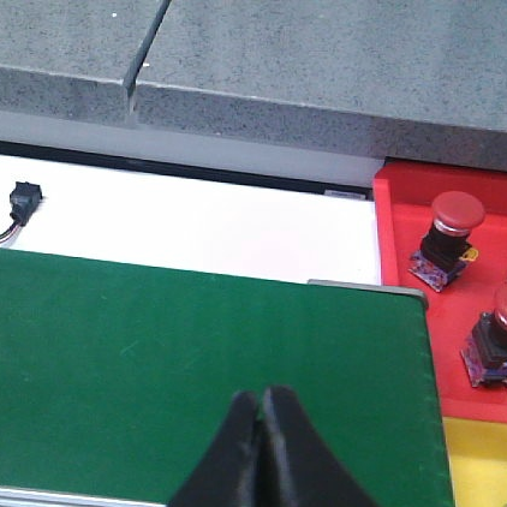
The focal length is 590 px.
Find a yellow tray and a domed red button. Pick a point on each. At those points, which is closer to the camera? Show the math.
Yellow tray: pixel (502, 463), depth ≈ 38.2 cm
Domed red button: pixel (457, 209), depth ≈ 42.8 cm
Depths: 38.2 < 42.8
Closer: yellow tray
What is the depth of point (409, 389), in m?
0.335
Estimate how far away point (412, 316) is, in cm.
37.0
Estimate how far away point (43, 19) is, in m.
0.525
